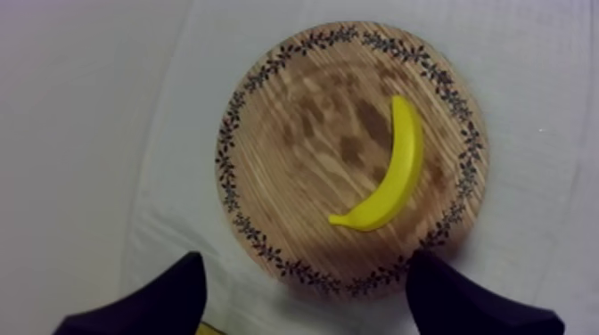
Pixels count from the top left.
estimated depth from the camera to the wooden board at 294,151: 42.8 cm
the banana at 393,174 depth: 36.0 cm
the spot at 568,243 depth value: 28.8 cm
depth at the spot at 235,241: 48.4 cm
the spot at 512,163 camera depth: 32.0 cm
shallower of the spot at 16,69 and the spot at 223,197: the spot at 16,69
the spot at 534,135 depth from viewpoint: 30.9 cm
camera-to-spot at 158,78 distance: 47.8 cm
